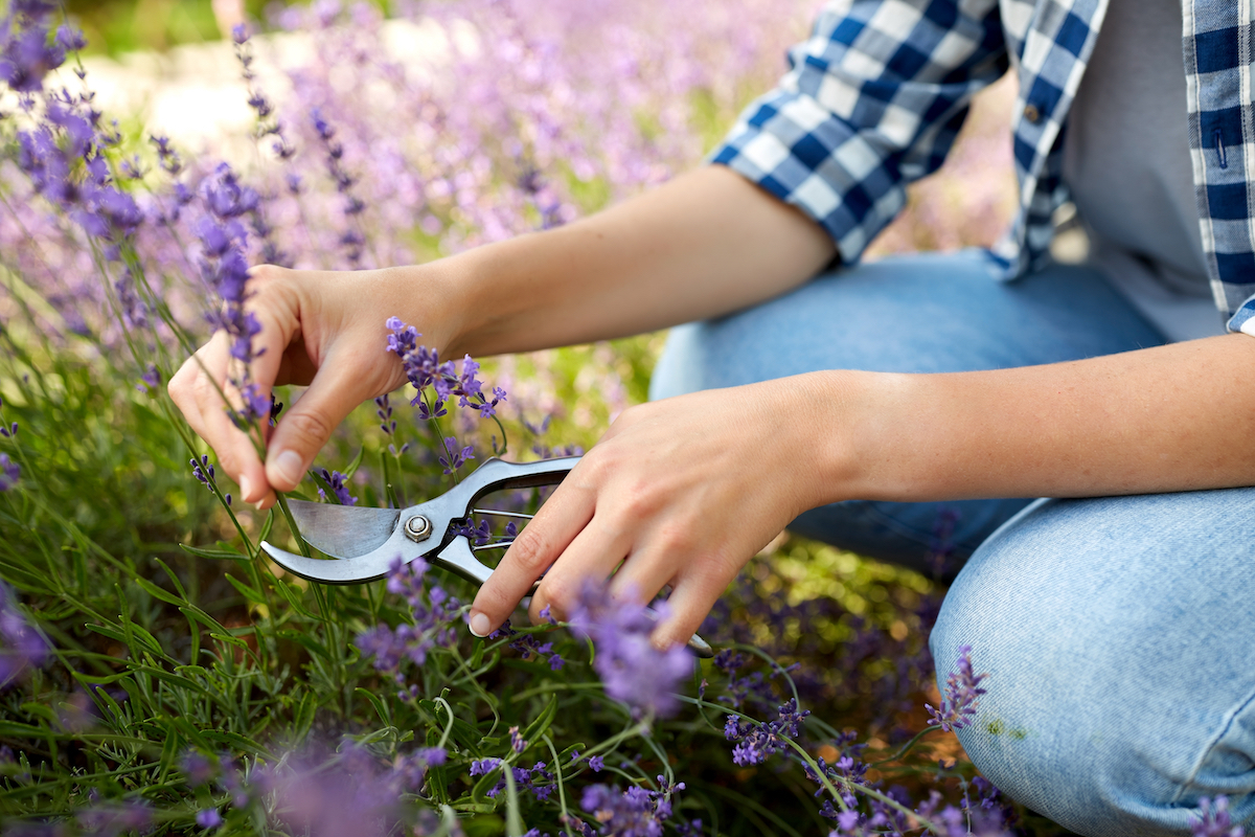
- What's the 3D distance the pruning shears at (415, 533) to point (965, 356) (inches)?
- 14.1 inches.
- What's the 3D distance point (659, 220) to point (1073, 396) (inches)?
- 10.1 inches.
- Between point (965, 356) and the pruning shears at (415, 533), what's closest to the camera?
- The pruning shears at (415, 533).
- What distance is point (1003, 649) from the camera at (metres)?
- 0.463 metres.
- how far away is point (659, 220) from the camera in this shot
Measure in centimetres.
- 61.5 centimetres.
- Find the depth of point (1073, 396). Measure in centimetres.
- 46.2 centimetres.
